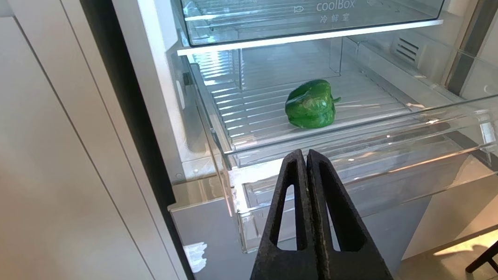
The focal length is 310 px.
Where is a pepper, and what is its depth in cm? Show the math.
Pixel: (311, 104)
Endpoints: (288, 118), (332, 96)
Span in pixels = √((332 - 288)² + (118 - 96)²) = 49 px
Real span ≈ 8.3 cm
Distance = focal length × real span / span in pixels = 310 × 8.3 / 49 = 52.5 cm
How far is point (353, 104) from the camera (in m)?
0.637
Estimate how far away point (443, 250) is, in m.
1.328
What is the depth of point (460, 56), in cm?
53.8
